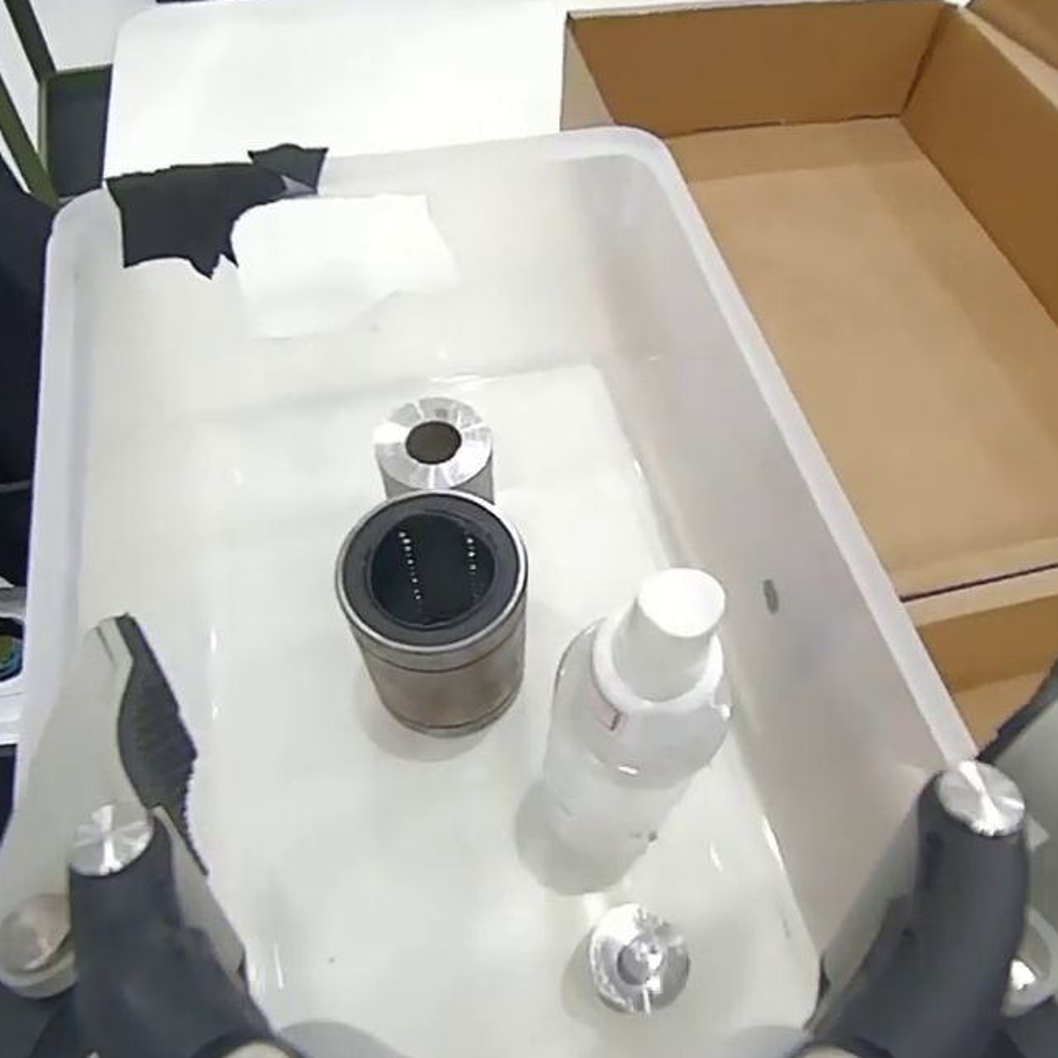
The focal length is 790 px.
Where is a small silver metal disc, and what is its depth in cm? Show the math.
Location: (642, 963)
Edge pixels: (598, 924), (673, 1000)
Size in pixels = sqrt((673 - 598)^2 + (1000 - 924)^2) = 107 px
Real size ≈ 3.0 cm
Distance = focal length * real size / size in pixels = 790 * 3.0 / 107 = 22.1 cm
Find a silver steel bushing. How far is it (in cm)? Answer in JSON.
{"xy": [438, 448], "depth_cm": 25.9}
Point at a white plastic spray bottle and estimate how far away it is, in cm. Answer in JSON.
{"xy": [642, 716], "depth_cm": 15.3}
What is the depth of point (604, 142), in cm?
25.6
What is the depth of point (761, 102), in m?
0.422
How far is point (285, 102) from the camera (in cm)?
42.9
